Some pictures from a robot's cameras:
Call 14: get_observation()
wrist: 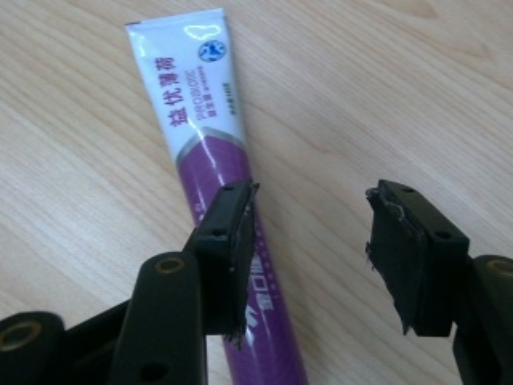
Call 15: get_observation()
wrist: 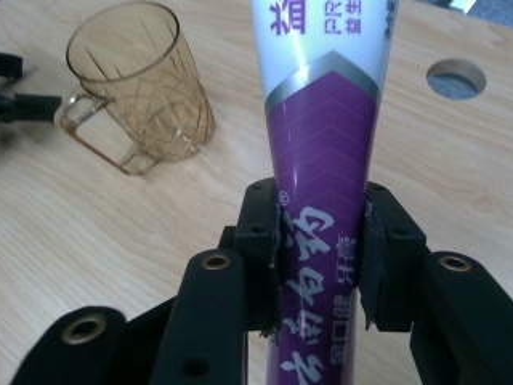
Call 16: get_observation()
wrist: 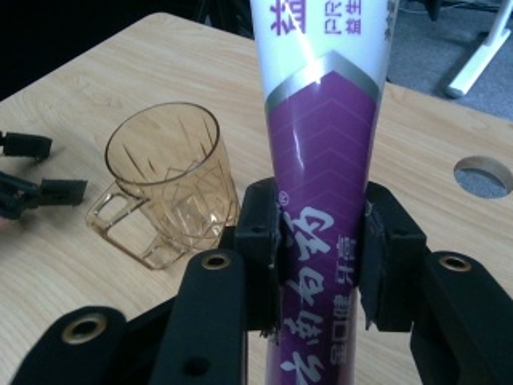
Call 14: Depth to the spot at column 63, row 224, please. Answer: about 6.5 inches
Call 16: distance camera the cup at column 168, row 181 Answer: about 8.4 inches
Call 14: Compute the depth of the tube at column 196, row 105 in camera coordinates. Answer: about 5.9 inches
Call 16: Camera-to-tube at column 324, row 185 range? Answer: about 3.2 inches
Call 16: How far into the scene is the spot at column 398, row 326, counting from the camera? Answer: about 3.1 inches
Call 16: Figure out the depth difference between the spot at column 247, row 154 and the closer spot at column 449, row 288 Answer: about 11.7 inches
